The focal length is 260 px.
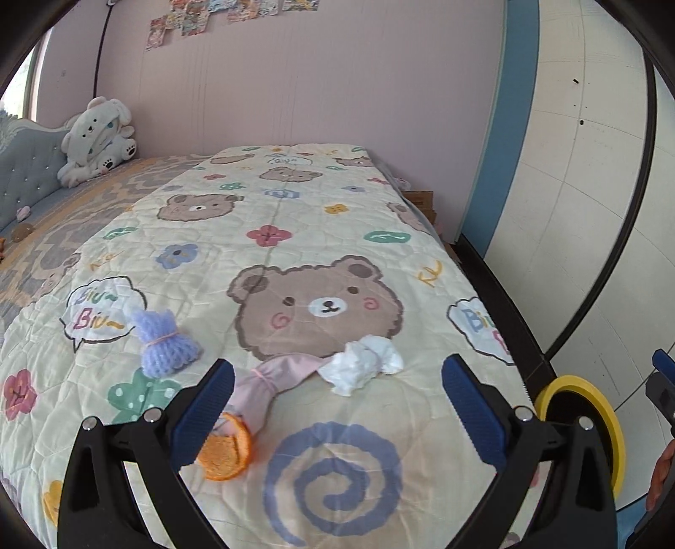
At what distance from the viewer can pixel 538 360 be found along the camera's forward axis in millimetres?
826

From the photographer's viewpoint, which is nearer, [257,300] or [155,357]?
[155,357]

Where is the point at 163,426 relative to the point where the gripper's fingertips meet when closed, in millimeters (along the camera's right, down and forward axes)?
(-54, 8, -73)

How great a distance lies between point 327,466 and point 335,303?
20.1cm

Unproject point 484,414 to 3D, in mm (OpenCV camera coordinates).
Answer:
(49, 42, 68)

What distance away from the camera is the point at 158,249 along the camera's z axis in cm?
39.4

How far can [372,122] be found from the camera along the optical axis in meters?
1.295

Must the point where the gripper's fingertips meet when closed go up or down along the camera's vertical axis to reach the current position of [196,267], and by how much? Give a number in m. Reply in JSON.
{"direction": "up", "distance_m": 0.067}

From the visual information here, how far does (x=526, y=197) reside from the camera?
3.172 feet

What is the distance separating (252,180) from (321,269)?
59.3 cm

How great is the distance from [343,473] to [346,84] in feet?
5.369

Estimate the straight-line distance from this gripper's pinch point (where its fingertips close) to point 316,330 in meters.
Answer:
0.165

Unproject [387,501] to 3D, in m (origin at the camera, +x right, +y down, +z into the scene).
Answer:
(0.038, 0.165, 0.147)

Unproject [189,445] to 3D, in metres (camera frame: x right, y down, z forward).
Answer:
(-0.048, 0.051, 0.062)

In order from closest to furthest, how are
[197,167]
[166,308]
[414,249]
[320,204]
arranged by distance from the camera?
[166,308] < [414,249] < [320,204] < [197,167]

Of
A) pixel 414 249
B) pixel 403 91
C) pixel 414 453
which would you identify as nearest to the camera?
pixel 414 453

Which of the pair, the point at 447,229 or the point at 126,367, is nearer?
the point at 126,367

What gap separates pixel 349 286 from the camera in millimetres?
363

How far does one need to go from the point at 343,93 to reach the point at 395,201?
981 mm

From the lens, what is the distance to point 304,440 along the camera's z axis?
7.49 inches

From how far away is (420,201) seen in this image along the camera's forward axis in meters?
1.338

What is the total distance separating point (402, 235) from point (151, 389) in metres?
0.512

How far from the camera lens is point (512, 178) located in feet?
3.483

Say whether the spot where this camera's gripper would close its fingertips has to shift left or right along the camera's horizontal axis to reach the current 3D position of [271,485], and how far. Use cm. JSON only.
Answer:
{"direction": "left", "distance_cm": 5.2}

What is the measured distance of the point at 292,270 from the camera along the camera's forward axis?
0.383 meters

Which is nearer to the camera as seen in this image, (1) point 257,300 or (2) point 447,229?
(1) point 257,300

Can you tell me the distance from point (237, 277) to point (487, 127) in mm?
1726
